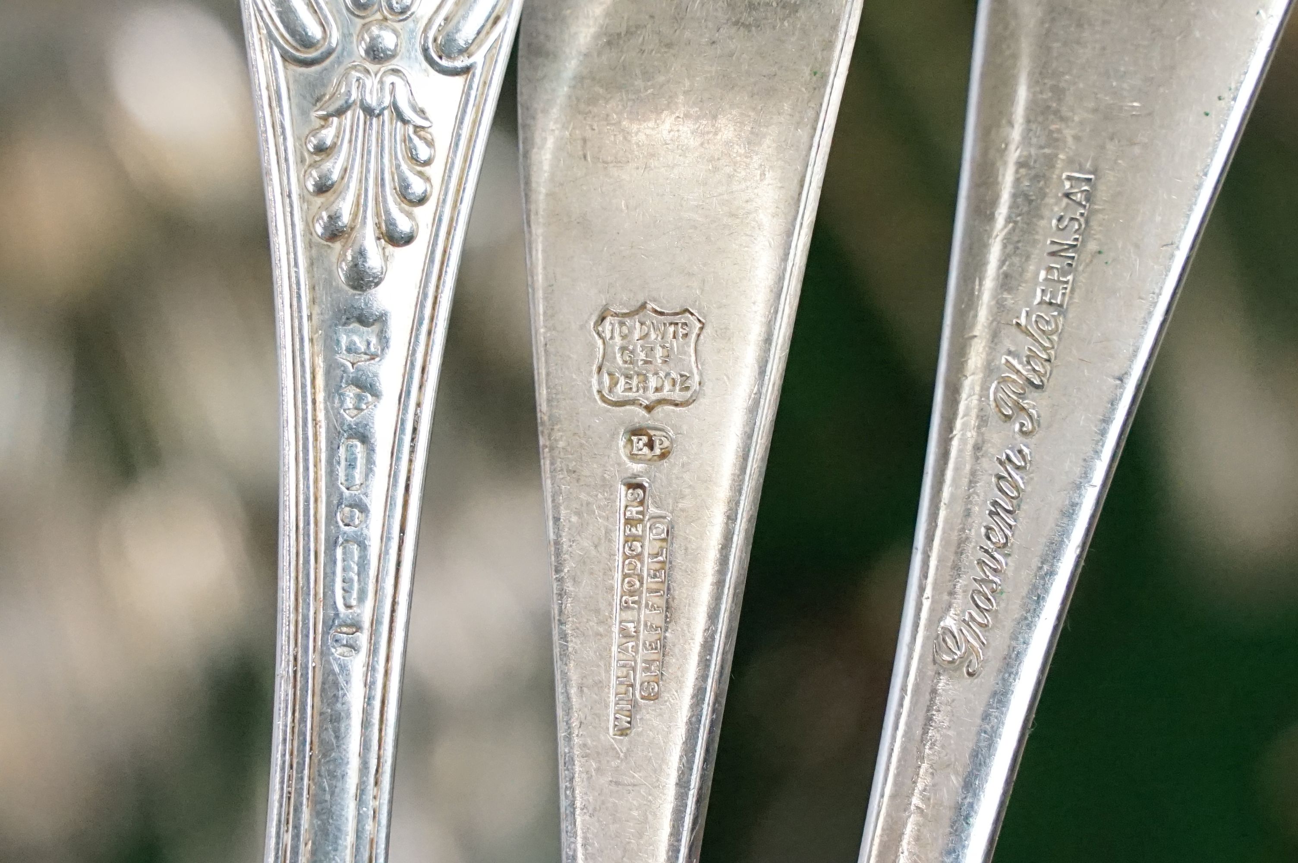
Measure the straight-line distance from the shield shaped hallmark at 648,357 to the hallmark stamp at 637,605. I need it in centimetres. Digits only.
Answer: 1.2
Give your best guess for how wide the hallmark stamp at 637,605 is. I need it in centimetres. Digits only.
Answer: 0.2
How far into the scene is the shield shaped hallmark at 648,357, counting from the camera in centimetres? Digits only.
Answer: 7.3
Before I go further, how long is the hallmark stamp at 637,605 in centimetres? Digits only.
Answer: 1.2
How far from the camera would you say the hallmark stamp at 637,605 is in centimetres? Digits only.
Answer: 7.4
